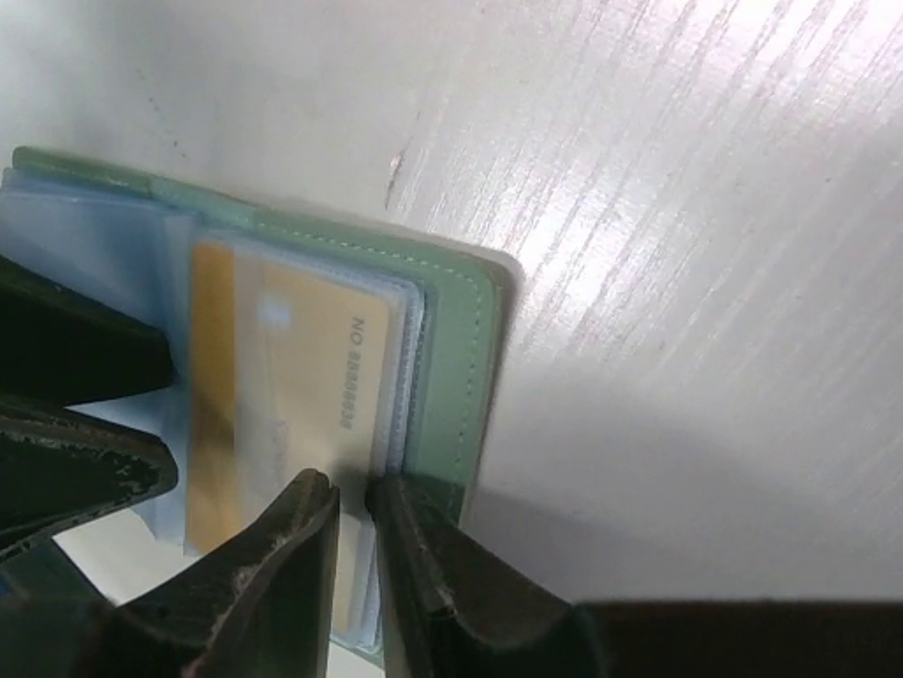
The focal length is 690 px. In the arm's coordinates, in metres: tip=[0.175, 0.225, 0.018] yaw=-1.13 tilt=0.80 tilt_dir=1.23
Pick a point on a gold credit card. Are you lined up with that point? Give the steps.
Gold credit card: at (287, 340)
Going straight down, the gripper lands at: (366, 478)
Offset right in the image ≈ -0.023 m
Offset up in the image ≈ 0.027 m
Image right, in the arm's axes = (cos(yaw), sin(yaw)) = (cos(-1.13), sin(-1.13)) = (0.427, -0.904)
Image up, in the arm's axes = (-sin(yaw), cos(yaw)) = (0.904, 0.427)
Move = offset right * image right + offset up * image up = -0.023 * (0.427, -0.904) + 0.027 * (0.904, 0.427) = (0.015, 0.032) m
Goal = tip + move = (0.175, 0.225) + (0.015, 0.032) = (0.190, 0.257) m
Distance to move = sqrt(0.015^2 + 0.032^2) = 0.035 m
Lined up (within 0.02 m)? 0.035 >= 0.02, so no
